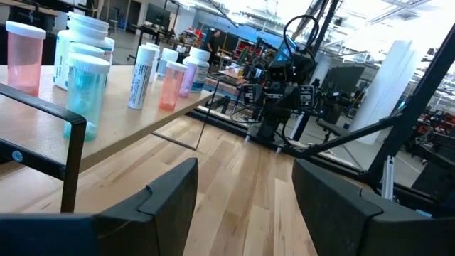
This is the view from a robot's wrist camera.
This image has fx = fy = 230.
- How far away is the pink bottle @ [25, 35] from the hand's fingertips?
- About 22.5 cm.
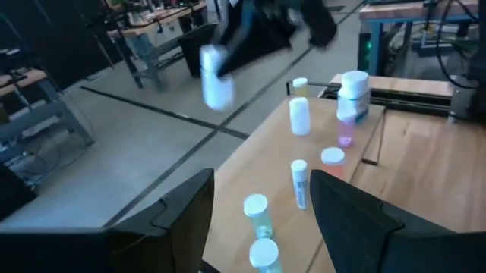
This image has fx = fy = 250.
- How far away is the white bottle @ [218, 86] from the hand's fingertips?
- About 18.1 cm.
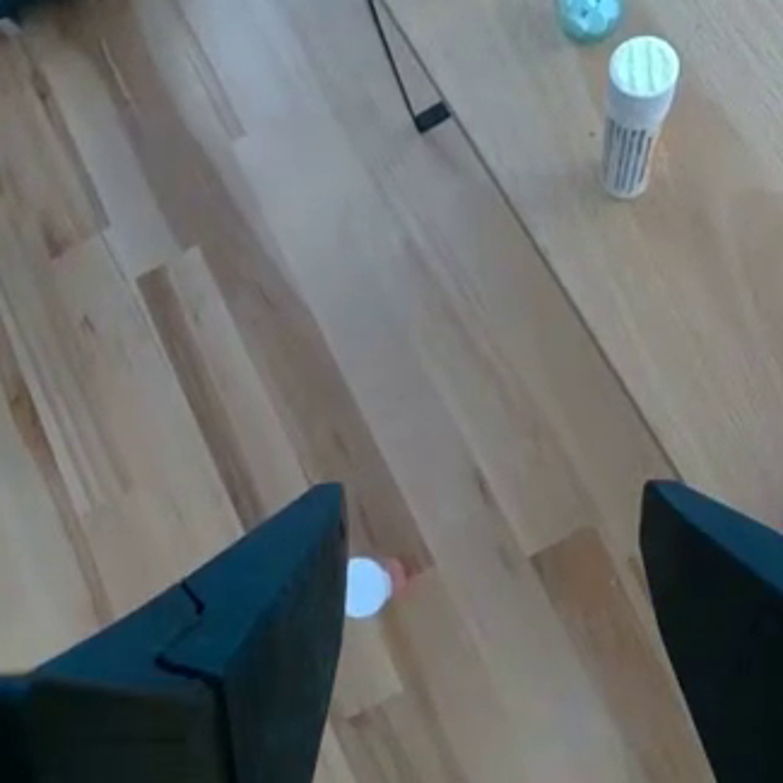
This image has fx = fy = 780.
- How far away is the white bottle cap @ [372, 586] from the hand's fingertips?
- About 26.0 cm.
